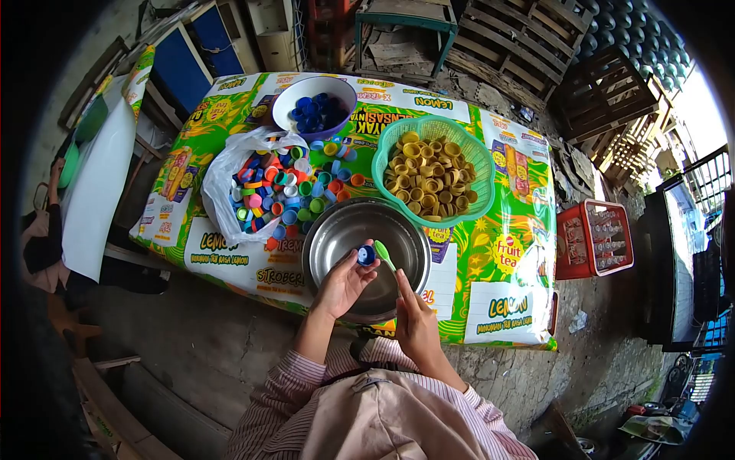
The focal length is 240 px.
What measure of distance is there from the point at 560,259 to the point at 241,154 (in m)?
1.094

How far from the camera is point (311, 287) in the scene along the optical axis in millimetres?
402

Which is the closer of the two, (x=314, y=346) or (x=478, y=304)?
(x=314, y=346)

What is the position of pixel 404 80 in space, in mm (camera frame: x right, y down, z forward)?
(206, -1354, 1633)

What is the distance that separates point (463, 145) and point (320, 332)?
1.617ft

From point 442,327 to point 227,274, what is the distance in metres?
0.496

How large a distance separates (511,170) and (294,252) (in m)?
0.598

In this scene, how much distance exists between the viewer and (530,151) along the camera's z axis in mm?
584

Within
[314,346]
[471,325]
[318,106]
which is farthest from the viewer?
[318,106]

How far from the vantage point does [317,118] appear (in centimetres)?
52.1

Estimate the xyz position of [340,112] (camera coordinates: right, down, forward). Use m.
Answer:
(-0.104, -0.338, 0.544)

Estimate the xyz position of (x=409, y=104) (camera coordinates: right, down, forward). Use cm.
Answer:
(8.2, -38.6, 58.2)

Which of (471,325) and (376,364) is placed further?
(471,325)

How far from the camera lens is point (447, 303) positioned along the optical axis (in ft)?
1.564

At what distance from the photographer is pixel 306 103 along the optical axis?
0.522 metres

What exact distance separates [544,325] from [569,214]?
0.472 meters

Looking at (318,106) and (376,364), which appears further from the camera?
(318,106)

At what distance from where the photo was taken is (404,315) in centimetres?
32.6

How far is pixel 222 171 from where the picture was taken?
0.419 m

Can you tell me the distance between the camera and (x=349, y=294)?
361mm

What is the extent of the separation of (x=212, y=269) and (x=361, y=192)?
39.9cm

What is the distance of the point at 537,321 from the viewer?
479 millimetres

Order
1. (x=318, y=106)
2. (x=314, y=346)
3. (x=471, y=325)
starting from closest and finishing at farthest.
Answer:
1. (x=314, y=346)
2. (x=471, y=325)
3. (x=318, y=106)
